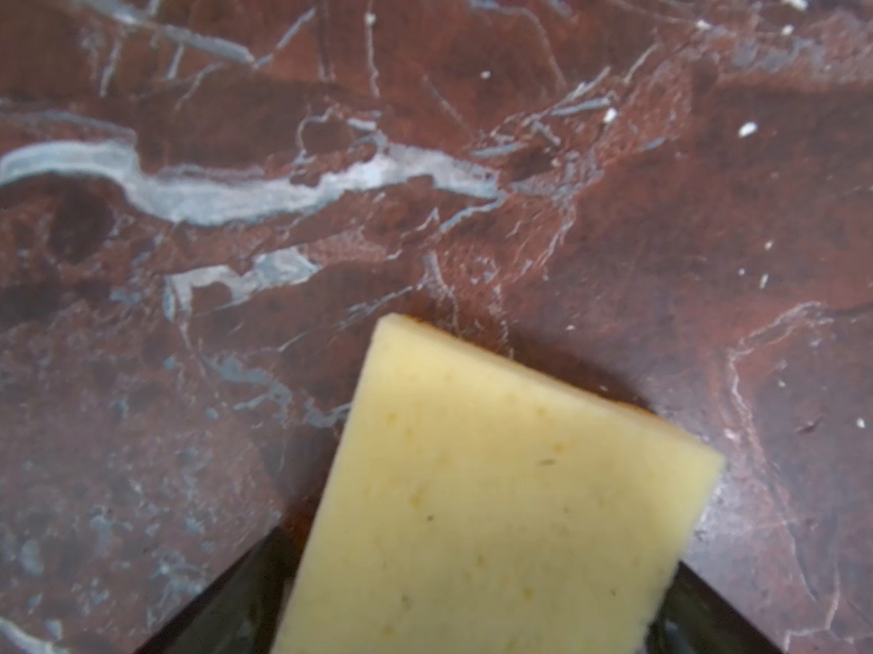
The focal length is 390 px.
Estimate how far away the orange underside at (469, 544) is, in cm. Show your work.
Actual span ≈ 6.7 cm
Endpoints: (322, 497), (659, 605)
Apparent span = √((659 − 322)² + (605 − 497)²) = 354 px
Depth = focal length × actual span / apparent span = 390 × 6.7 / 354 = 7.4 cm
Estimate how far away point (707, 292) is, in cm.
9.0
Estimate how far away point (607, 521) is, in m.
0.072
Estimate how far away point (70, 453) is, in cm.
9.5
